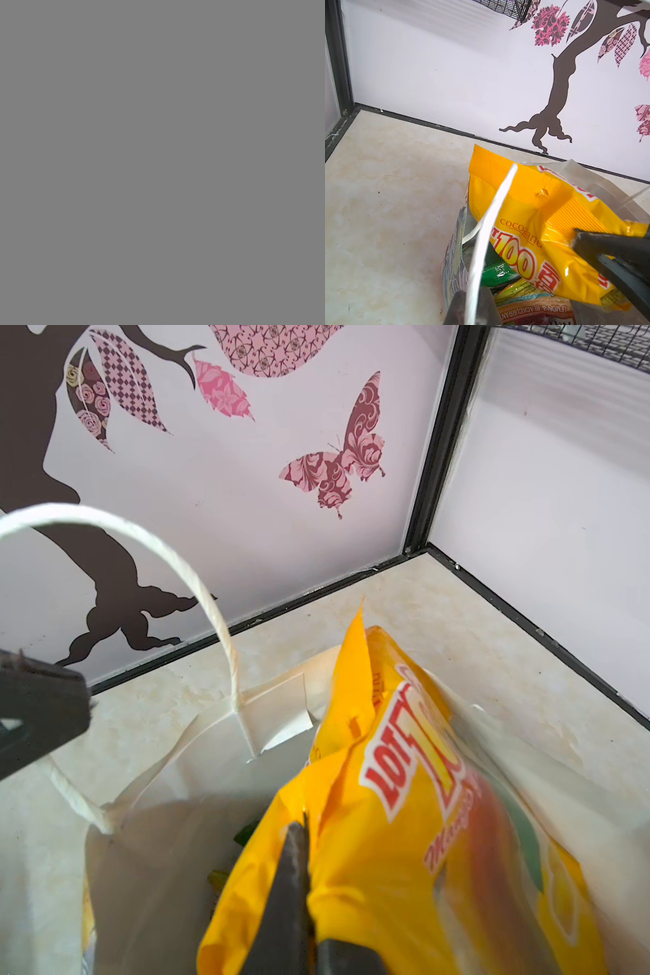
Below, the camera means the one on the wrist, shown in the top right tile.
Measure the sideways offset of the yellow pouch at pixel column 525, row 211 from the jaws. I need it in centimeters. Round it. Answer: right 4cm
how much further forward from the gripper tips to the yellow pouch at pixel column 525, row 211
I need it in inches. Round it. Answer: about 3in
